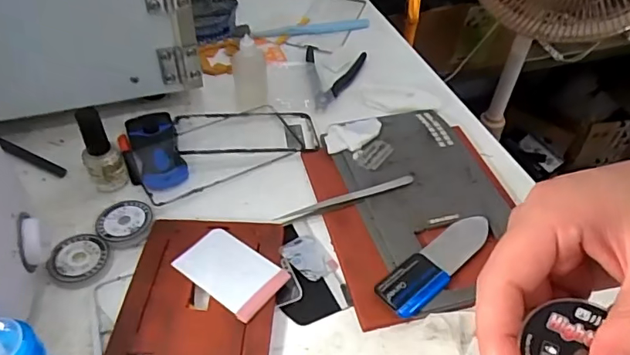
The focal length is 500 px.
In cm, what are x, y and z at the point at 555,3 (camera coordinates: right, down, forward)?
(36.4, -26.3, 76.3)

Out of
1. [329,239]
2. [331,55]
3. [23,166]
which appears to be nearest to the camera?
[329,239]

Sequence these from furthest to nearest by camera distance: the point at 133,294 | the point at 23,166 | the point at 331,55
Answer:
1. the point at 331,55
2. the point at 23,166
3. the point at 133,294

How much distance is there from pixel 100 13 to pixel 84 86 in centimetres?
7.7

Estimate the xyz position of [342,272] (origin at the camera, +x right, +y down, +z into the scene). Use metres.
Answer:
(0.022, 0.076, 0.401)

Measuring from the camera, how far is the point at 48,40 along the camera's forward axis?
0.46 metres

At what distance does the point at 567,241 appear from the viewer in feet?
0.64

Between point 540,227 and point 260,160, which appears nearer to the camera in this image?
point 540,227

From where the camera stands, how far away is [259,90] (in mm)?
531

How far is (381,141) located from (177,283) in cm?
23.4

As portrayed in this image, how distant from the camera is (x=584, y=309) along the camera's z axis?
0.20m

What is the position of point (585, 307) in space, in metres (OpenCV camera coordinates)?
(0.106, 0.051, 0.198)

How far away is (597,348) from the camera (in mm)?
178

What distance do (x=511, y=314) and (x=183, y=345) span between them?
239 mm

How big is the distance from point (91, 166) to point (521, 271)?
37.0 cm

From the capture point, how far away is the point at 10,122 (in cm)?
48.8

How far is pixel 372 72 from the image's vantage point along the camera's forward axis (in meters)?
0.58

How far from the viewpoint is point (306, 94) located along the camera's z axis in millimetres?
557

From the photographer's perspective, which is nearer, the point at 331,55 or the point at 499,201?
the point at 499,201

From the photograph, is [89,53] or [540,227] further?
[89,53]

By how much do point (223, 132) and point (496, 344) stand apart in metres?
0.38

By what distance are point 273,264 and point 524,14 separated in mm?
638

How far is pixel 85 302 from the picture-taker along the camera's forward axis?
0.38 meters
